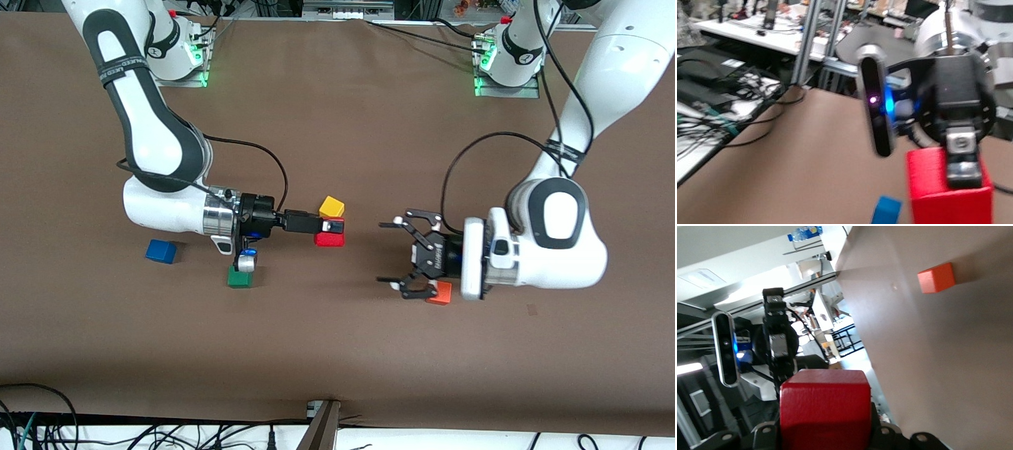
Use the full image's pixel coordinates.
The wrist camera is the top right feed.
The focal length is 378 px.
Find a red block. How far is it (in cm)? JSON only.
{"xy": [950, 205], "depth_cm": 32.3}
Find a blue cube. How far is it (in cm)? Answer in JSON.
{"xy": [888, 214], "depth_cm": 75.6}
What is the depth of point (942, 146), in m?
0.367
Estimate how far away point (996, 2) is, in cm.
44.6
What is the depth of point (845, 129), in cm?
122.2
